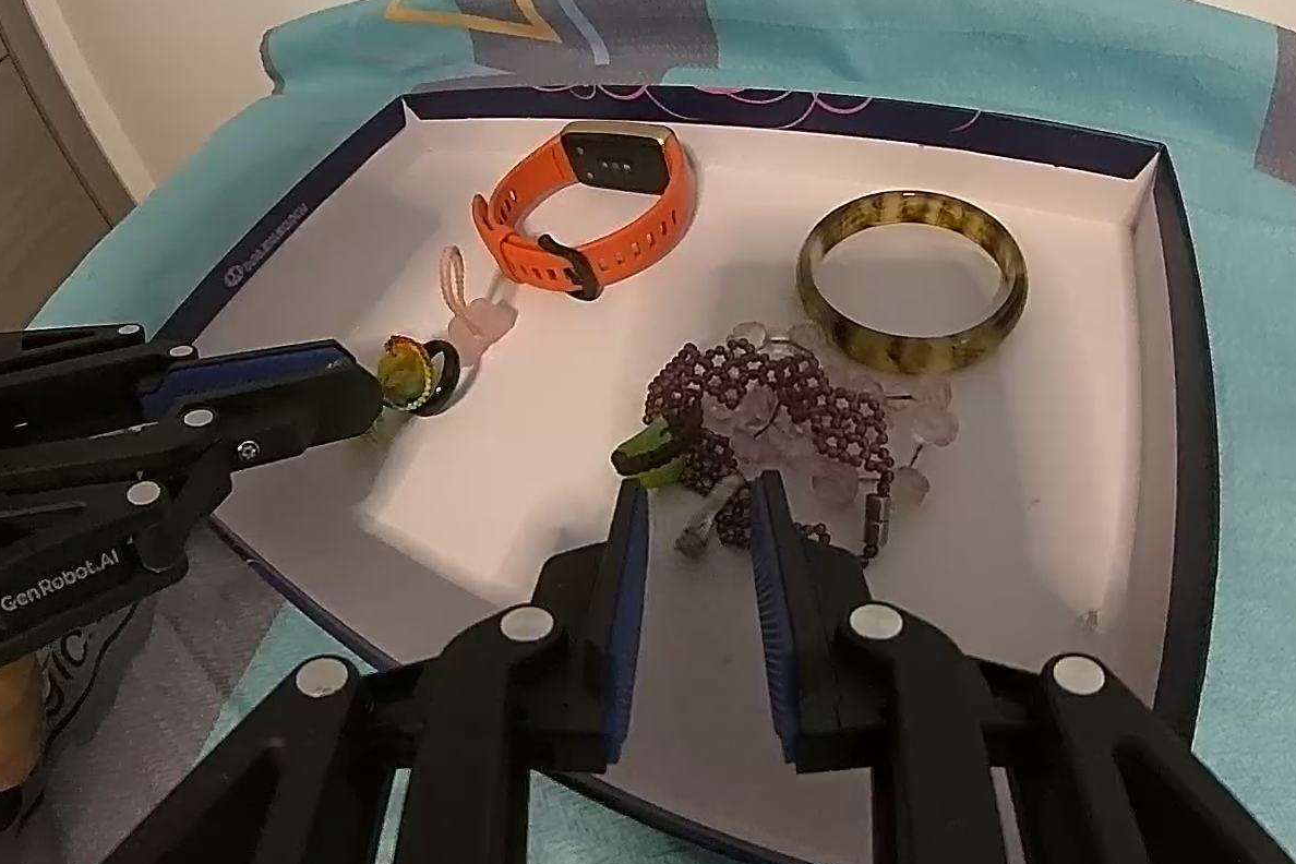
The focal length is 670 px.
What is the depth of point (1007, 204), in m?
0.184
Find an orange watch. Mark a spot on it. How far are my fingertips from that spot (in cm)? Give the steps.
Where the fingertips would meet: pixel (701, 518), depth ~ 12.9 cm
Orange watch: pixel (634, 157), depth ~ 21.2 cm
Ahead = object depth - fingertip depth = 21.2 - 12.9 = 8.3 cm
Right of the fingertips ~ -2.1 cm
Down from the fingertips ~ -9.4 cm
Straight-line distance = sqrt(ahead**2 + right**2 + down**2) = sqrt(8.3**2 + (-2.1)**2 + (-9.4)**2) = 12.7 cm
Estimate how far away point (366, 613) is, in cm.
13.7
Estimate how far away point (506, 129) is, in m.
0.255
